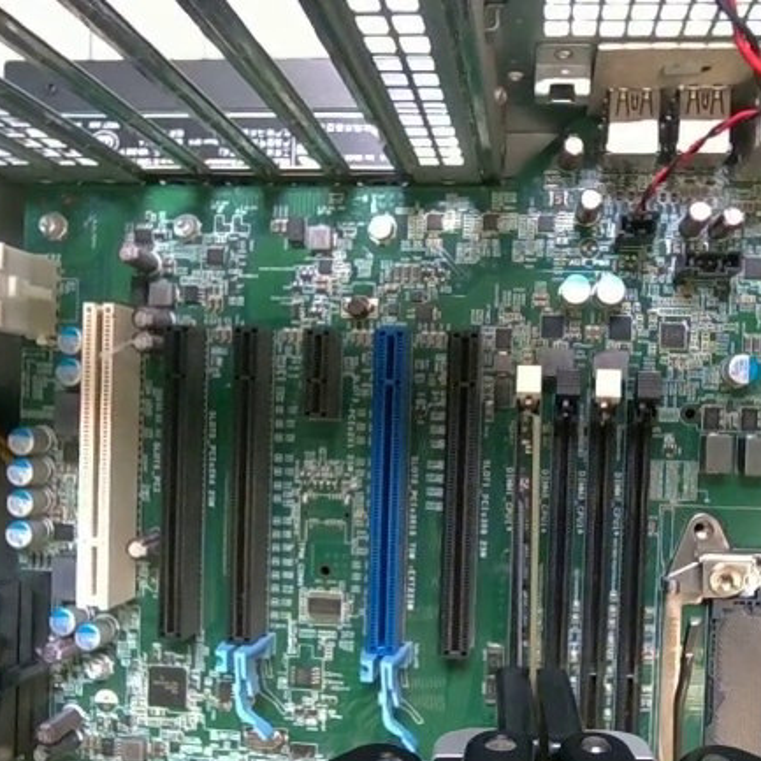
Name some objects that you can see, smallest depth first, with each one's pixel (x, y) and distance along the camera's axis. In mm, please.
- cylindrical capacitor: [728, 222]; 181 mm
- cylindrical capacitor: [698, 213]; 181 mm
- cylindrical capacitor: [591, 202]; 184 mm
- cylindrical capacitor: [739, 371]; 185 mm
- black expansion slot: [463, 454]; 192 mm
- white PCI slot: [109, 433]; 193 mm
- black RAM slot: [637, 478]; 194 mm
- black RAM slot: [600, 500]; 194 mm
- black RAM slot: [185, 348]; 196 mm
- black expansion slot: [252, 352]; 196 mm
- cylindrical capacitor: [21, 471]; 200 mm
- cylindrical capacitor: [21, 503]; 200 mm
- cylindrical capacitor: [21, 533]; 200 mm
- cylindrical capacitor: [99, 631]; 201 mm
- cylindrical capacitor: [64, 621]; 202 mm

